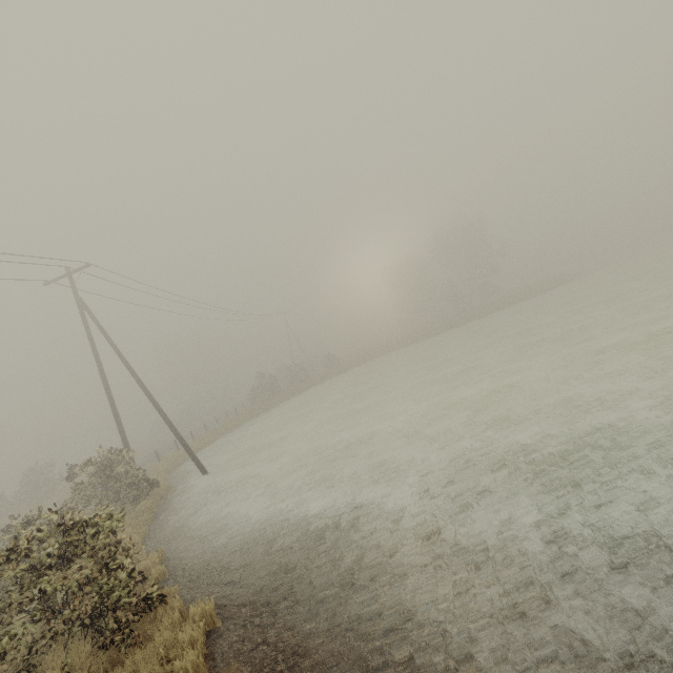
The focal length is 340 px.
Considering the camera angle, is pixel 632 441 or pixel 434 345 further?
pixel 434 345

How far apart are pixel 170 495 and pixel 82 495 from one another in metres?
3.33

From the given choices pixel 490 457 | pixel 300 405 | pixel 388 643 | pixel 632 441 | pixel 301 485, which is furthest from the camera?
pixel 300 405

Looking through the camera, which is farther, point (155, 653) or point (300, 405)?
point (300, 405)

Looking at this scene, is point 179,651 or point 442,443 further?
point 442,443

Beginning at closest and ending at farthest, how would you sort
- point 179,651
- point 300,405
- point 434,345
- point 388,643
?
point 388,643 → point 179,651 → point 300,405 → point 434,345

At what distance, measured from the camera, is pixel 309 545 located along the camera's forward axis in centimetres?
675

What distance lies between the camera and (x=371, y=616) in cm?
445

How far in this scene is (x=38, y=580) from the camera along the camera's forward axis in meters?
5.06

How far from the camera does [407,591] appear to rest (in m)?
4.65

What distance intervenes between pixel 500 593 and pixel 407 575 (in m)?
1.33

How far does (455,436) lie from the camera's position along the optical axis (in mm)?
9539

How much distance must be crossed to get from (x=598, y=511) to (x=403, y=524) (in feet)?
10.0

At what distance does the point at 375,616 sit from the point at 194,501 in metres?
10.9

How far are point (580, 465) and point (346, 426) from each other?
10.6 metres

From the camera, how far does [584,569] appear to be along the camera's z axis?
4008 millimetres

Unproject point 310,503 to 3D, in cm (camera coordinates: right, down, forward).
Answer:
(-67, 434, 876)

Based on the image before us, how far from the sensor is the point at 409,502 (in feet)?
22.8

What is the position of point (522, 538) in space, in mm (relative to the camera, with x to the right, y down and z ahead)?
(2667, 2909, 4836)

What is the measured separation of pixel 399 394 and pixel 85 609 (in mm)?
14871

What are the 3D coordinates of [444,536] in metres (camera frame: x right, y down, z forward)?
(1.76, 3.26, 5.48)
